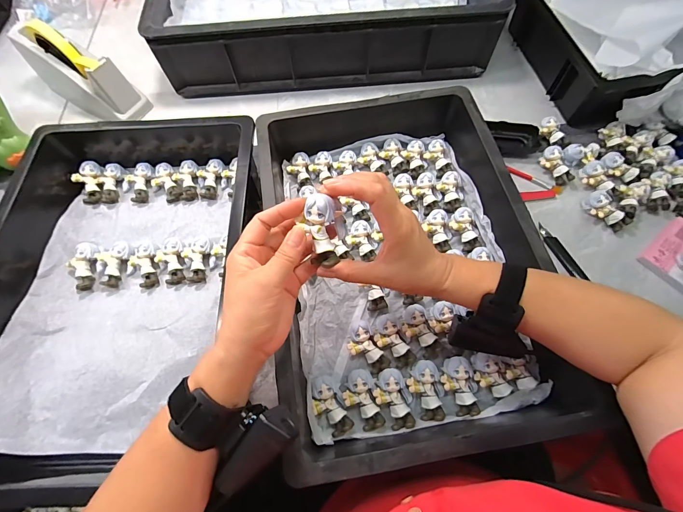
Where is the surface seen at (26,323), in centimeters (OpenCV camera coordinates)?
(-38.8, 8.4, 39.5)

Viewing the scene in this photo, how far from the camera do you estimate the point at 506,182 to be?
15.93 inches

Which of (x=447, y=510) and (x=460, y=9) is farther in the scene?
(x=460, y=9)

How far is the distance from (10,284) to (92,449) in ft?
0.841

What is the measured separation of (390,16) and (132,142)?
1.536 ft

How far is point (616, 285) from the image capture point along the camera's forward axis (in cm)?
44.3

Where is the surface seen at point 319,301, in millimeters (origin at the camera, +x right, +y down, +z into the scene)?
(-29, 61, 429)

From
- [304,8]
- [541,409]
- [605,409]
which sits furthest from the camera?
[304,8]

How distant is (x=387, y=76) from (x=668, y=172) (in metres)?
0.463

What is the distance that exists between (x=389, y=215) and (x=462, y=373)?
0.220 m

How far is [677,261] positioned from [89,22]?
46.02 inches

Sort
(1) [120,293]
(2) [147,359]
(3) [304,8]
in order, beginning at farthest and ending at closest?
(3) [304,8] → (1) [120,293] → (2) [147,359]

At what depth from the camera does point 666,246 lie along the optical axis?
1.437ft

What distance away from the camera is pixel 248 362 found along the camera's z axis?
0.798 feet

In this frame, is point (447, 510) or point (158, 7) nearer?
point (447, 510)

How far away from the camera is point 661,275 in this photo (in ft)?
1.413

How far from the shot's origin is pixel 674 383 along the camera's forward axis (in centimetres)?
24.3

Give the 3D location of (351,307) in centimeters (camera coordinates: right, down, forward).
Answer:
(1.3, 6.8, 42.4)

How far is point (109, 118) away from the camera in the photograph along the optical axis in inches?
22.87

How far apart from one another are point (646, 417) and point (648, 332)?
66 mm

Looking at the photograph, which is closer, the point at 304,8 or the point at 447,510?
the point at 447,510

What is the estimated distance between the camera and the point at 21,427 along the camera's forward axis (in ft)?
1.176

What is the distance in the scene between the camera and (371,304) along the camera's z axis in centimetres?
42.2
